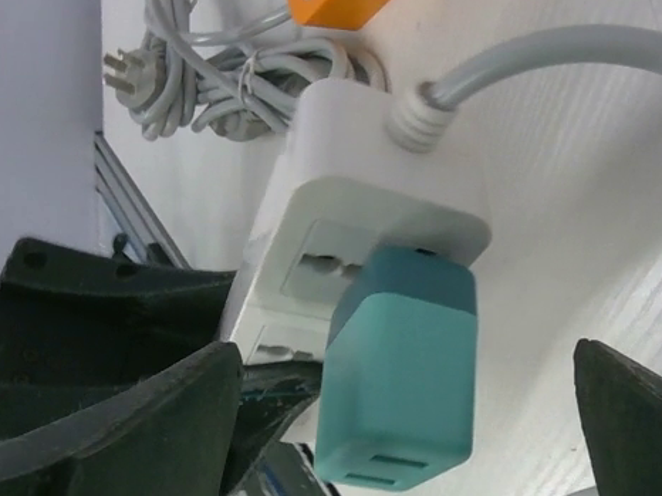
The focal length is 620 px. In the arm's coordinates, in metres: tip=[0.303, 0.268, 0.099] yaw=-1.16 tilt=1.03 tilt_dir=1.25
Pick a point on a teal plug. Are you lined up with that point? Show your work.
Teal plug: pixel (398, 373)
Where the gripper would land if lowered straight down: (403, 351)
Gap right in the image ≈ 0.016 m
Gap up in the image ≈ 0.003 m
Image right, in the arm's axes = (cos(yaw), sin(yaw)) = (cos(-1.16), sin(-1.16)) = (0.399, -0.917)
Image up, in the arm's axes = (-sin(yaw), cos(yaw)) = (0.917, 0.399)
Move = gap right * image right + gap up * image up = 0.016 * (0.399, -0.917) + 0.003 * (0.917, 0.399) = (0.009, -0.013) m
Goal = tip + move = (0.303, 0.268) + (0.009, -0.013) = (0.312, 0.255) m
Distance to move = sqrt(0.009^2 + (-0.013)^2) = 0.016 m
Lined up (within 0.02 m)? 0.016 < 0.02, so yes
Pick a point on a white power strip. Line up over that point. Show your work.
White power strip: pixel (361, 195)
Where the gripper would land if lowered straight down: (403, 351)
Gap right in the image ≈ 0.003 m
Gap up in the image ≈ 0.039 m
Image right, in the arm's axes = (cos(yaw), sin(yaw)) = (cos(-1.16), sin(-1.16)) = (0.399, -0.917)
Image up, in the arm's axes = (-sin(yaw), cos(yaw)) = (0.917, 0.399)
Move = gap right * image right + gap up * image up = 0.003 * (0.399, -0.917) + 0.039 * (0.917, 0.399) = (0.037, 0.013) m
Goal = tip + move = (0.303, 0.268) + (0.037, 0.013) = (0.340, 0.281) m
Distance to move = sqrt(0.037^2 + 0.013^2) = 0.039 m
Already lined up (within 0.02 m)? 0.039 >= 0.02, so no
